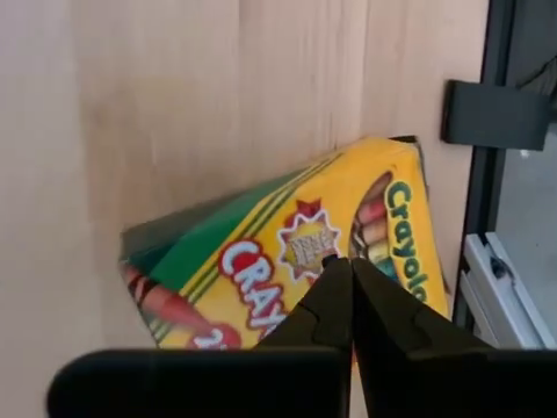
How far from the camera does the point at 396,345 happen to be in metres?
0.059

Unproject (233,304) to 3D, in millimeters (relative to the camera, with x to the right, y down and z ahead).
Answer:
(-12, 26, 103)

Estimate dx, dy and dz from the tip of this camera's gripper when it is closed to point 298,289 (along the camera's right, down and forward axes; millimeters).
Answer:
(-15, 3, 0)

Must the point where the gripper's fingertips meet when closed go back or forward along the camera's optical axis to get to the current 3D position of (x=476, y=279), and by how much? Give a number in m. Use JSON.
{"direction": "forward", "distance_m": 0.052}

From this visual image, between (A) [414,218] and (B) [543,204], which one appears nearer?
(A) [414,218]

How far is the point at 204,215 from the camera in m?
0.112

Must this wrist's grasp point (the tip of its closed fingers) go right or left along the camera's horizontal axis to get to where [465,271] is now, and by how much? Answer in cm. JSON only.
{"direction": "right", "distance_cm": 6.4}

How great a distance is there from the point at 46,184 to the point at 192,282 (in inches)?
1.97

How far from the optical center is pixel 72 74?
106 mm

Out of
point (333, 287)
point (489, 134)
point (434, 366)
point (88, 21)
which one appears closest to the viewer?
point (434, 366)

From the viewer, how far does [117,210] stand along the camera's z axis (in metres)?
0.116

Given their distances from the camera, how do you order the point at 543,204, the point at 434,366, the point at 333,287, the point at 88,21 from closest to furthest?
the point at 434,366, the point at 333,287, the point at 88,21, the point at 543,204

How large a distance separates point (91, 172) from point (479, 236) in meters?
0.153

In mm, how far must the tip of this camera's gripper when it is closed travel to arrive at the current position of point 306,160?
44

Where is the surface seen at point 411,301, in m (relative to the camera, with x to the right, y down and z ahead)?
(0.027, 0.019, 0.074)

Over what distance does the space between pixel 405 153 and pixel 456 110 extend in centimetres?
4.7

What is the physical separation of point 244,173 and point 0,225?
0.068 metres

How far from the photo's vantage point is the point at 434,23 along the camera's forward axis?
13.4cm

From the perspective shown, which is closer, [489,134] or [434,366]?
[434,366]

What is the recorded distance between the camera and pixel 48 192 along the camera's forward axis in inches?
4.34

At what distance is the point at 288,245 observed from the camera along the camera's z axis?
105 mm

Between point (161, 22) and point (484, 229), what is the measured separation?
0.148 meters

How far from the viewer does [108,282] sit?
0.394 ft

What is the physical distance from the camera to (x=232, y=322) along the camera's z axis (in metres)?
0.104

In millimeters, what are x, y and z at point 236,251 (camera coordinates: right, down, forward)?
(-11, 11, 101)

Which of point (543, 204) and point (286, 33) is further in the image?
point (543, 204)

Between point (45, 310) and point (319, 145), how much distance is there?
0.323 feet
